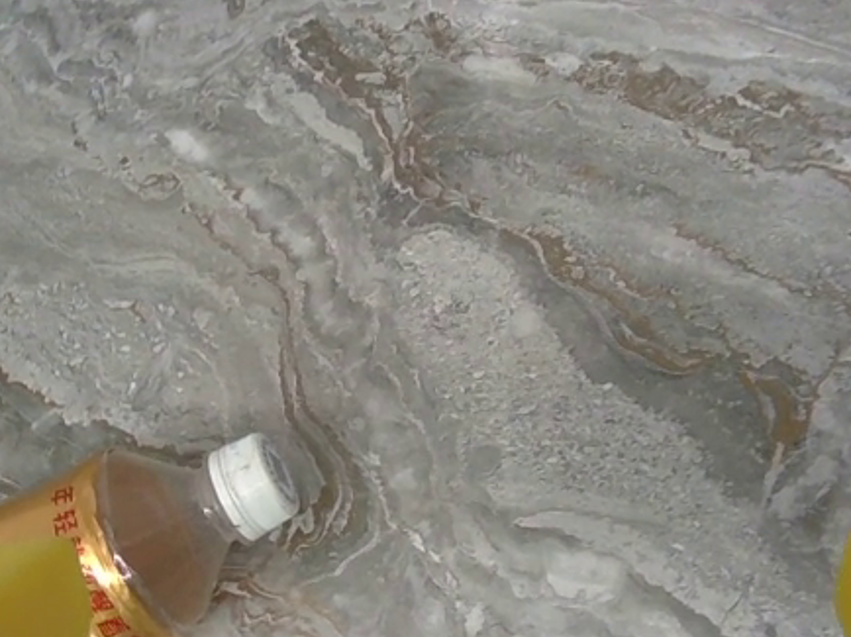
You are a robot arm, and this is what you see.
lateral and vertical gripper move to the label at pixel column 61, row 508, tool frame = Left: 113 millimetres, then down: 80 millimetres
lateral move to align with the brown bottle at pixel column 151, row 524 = Left: 90 millimetres
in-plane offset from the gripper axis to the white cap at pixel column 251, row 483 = Left: 62 millimetres, then down: 83 millimetres
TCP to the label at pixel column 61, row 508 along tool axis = 100 millimetres
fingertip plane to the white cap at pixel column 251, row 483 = 114 millimetres
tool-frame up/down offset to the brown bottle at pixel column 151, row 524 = Down: 90 millimetres
